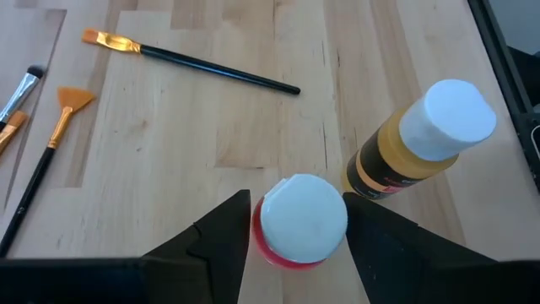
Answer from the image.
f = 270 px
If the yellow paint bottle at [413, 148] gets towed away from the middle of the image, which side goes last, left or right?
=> left
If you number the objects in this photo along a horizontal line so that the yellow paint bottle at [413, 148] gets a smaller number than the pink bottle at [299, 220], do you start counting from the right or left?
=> right
